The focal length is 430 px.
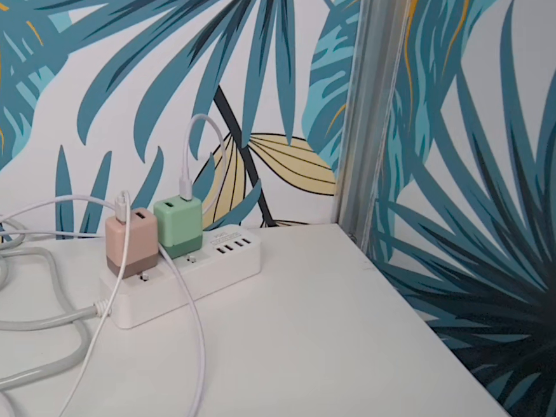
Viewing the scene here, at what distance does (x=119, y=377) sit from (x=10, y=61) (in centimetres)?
33.0

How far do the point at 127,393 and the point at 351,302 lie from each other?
213 millimetres

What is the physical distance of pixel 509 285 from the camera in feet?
1.240

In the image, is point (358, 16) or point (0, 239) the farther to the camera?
point (358, 16)

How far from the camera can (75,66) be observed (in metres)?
0.429

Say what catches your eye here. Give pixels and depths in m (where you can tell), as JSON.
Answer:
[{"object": "white power strip", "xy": [216, 276], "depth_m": 0.390}, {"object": "white cable", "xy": [201, 376]}]

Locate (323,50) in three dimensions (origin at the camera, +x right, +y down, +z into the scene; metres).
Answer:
(0.043, -0.160, 0.512)

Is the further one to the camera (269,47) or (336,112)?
(336,112)

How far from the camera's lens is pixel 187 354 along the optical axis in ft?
1.040

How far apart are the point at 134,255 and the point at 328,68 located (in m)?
0.308

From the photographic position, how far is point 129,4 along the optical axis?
1.409 feet

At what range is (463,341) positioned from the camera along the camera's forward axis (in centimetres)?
42.7

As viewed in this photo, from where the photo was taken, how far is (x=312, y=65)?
1.687 feet

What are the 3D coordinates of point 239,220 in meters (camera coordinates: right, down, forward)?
(-0.052, 0.015, 0.550)

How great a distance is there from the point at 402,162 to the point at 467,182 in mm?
95

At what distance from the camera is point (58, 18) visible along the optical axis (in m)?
0.410

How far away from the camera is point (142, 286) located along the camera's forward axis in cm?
33.6

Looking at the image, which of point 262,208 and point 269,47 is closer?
point 269,47
